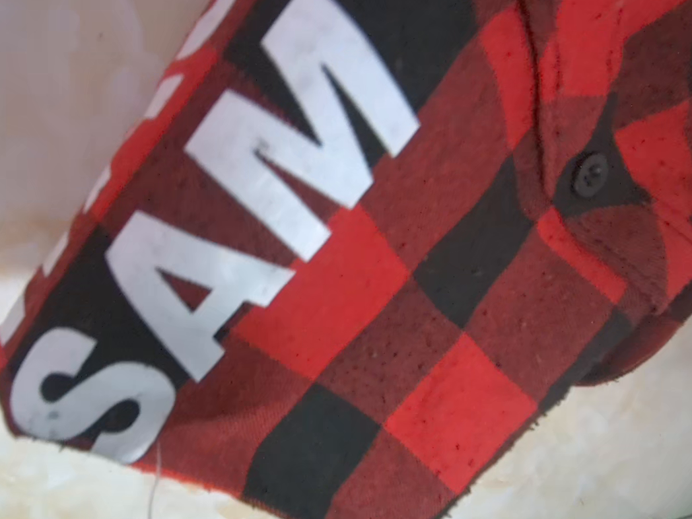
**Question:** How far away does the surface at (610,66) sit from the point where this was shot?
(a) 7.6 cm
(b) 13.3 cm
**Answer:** (b)

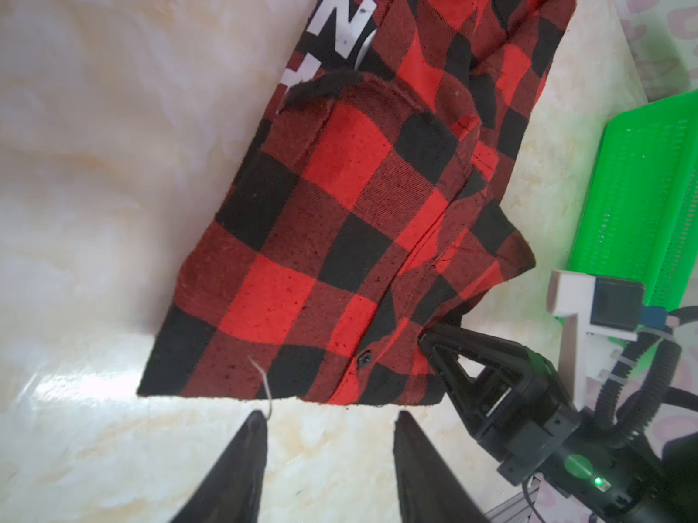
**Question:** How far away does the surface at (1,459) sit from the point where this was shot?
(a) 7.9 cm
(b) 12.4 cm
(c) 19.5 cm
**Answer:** (b)

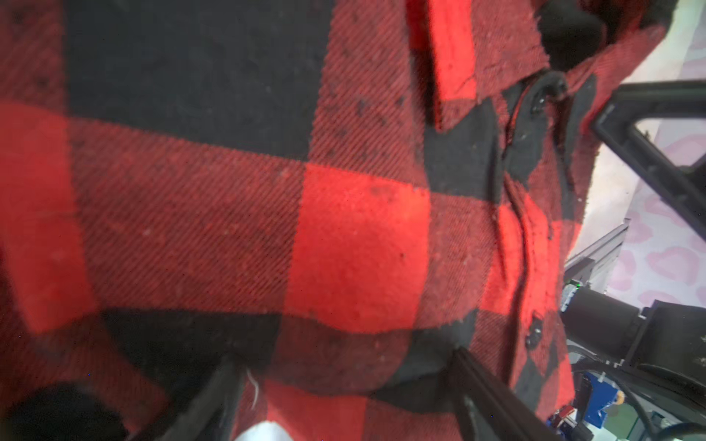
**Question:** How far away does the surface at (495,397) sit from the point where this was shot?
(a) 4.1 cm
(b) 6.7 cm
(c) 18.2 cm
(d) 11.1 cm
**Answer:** (b)

